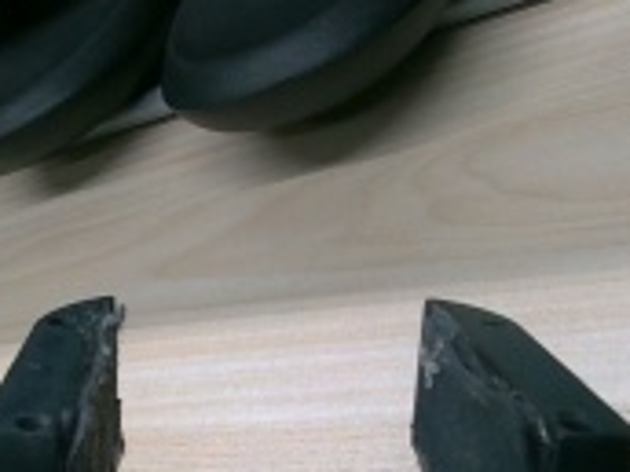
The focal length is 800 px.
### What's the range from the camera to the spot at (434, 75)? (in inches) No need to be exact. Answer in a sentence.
The camera is separated from the spot at (434, 75) by 9 inches.

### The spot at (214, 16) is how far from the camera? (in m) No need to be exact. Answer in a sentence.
In camera coordinates, the spot at (214, 16) has a depth of 0.22 metres.

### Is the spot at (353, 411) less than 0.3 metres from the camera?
yes

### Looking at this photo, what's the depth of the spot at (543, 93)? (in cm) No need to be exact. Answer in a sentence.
Looking through the camera, the spot at (543, 93) is about 20 centimetres away.

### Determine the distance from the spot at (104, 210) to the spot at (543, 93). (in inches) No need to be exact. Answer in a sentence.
The spot at (104, 210) and the spot at (543, 93) are 5 inches apart.

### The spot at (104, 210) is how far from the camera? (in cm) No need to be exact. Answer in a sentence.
In camera coordinates, the spot at (104, 210) has a depth of 26 centimetres.

